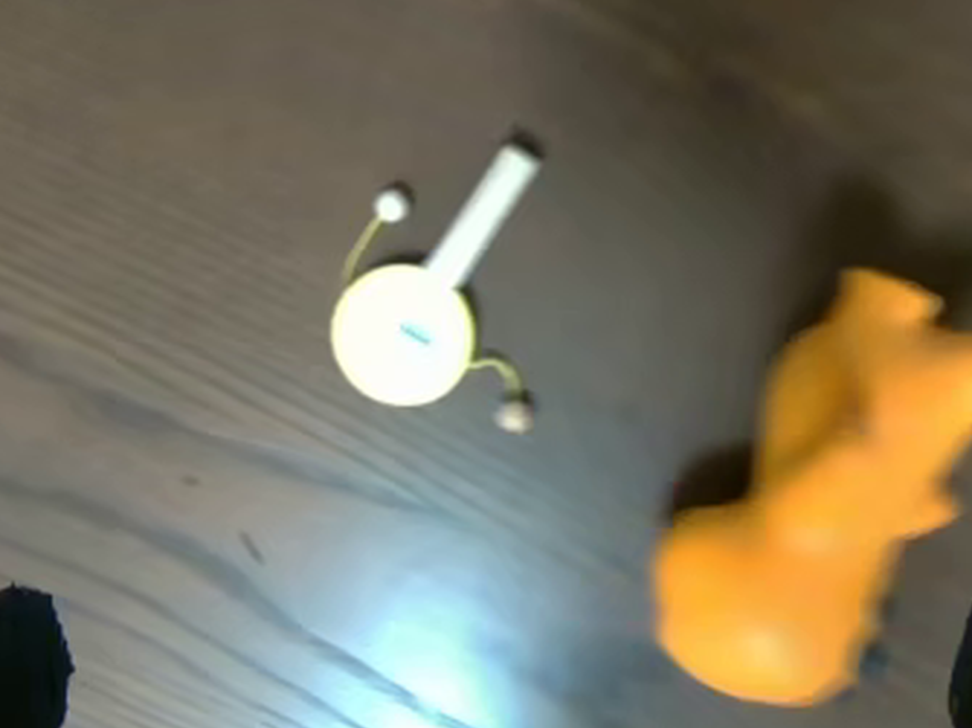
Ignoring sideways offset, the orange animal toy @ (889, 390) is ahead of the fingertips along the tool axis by 164mm.
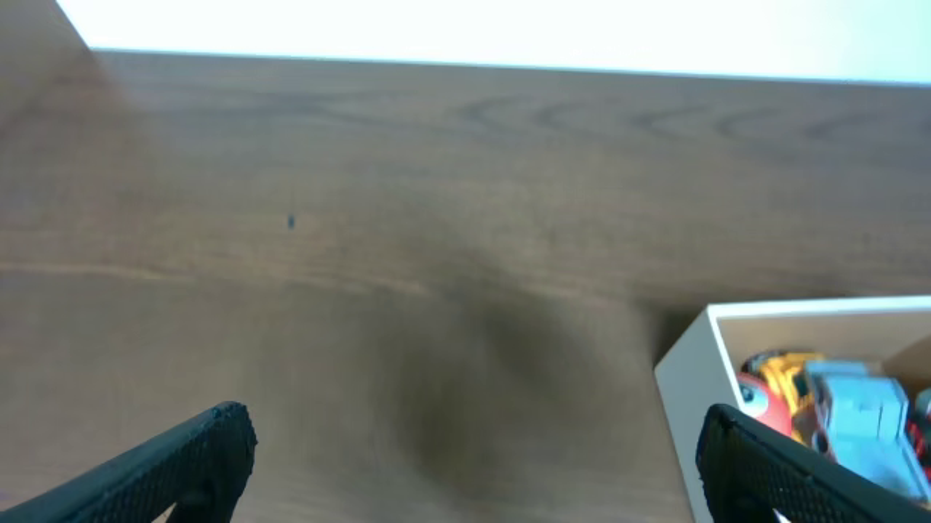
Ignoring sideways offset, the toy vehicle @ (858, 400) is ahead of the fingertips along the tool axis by 143mm.
